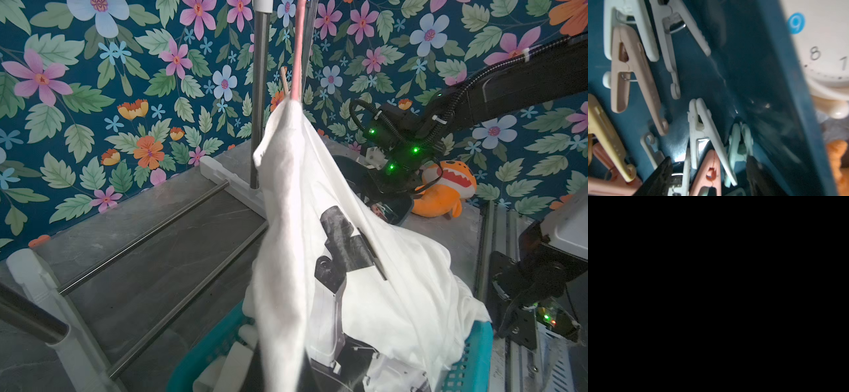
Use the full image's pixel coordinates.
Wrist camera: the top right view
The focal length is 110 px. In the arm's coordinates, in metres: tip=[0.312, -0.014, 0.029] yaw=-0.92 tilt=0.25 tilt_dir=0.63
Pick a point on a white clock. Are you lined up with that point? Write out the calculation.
White clock: pixel (828, 52)
Where the gripper would land: (707, 160)
Gap right in the picture ≈ 0.070 m
Gap up in the picture ≈ 0.081 m
Picture right, in the arm's axes = (cos(yaw), sin(yaw)) = (cos(-0.92), sin(-0.92)) = (0.606, -0.796)
Picture up, in the arm's axes = (-sin(yaw), cos(yaw)) = (0.796, 0.606)
Move = gap right × picture right + gap up × picture up = 0.070 × (0.606, -0.796) + 0.081 × (0.796, 0.606) = (0.107, -0.007) m
Target = tip + move = (0.312, -0.014) + (0.107, -0.007) = (0.419, -0.021) m
Length of the move = √(0.107² + (-0.007)²) = 0.107 m
Lined up (within 0.02 m)? 0.107 ≥ 0.02, so no
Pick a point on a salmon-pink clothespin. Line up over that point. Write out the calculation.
Salmon-pink clothespin: pixel (709, 175)
Where the gripper would land: (707, 160)
Gap right in the picture ≈ 0.001 m
Gap up in the picture ≈ -0.013 m
Picture right, in the arm's axes = (cos(yaw), sin(yaw)) = (cos(-0.92), sin(-0.92)) = (0.606, -0.796)
Picture up, in the arm's axes = (-sin(yaw), cos(yaw)) = (0.796, 0.606)
Move = gap right × picture right + gap up × picture up = 0.001 × (0.606, -0.796) + (-0.013) × (0.796, 0.606) = (-0.010, -0.009) m
Target = tip + move = (0.312, -0.014) + (-0.010, -0.009) = (0.302, -0.023) m
Length of the move = √((-0.010)² + (-0.009)²) = 0.013 m
Lined up before moving (within 0.02 m)? 0.013 < 0.02, so yes
